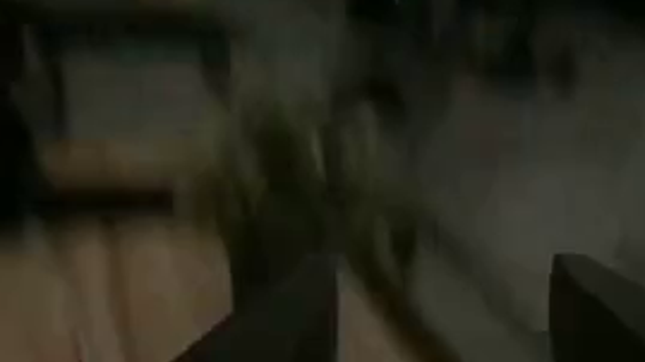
1. closer to camera: the surface at [272, 228] or the surface at [85, 274]?
A. the surface at [272, 228]
B. the surface at [85, 274]
A
2. Range to the surface at [574, 322]?
A. 6.3 centimeters
B. 4.3 centimeters
C. 9.3 centimeters
C
3. Which is farther from the spot the photo was taken from, the surface at [106, 348] or the surface at [375, 272]?
A. the surface at [375, 272]
B. the surface at [106, 348]
A
4. I need to know: is the surface at [612, 5] nearer the camera than the surface at [178, 257] is?
A. Yes
B. No
B
5. Checking: how far is the surface at [612, 5] from the surface at [106, 348]?
A. 193.1 centimeters
B. 340.9 centimeters
C. 1062.7 centimeters
D. 601.9 centimeters
B
6. Any idea how far the surface at [574, 322] is from the surface at [272, 228]?
A. 94.2 centimeters
B. 51.1 centimeters
B
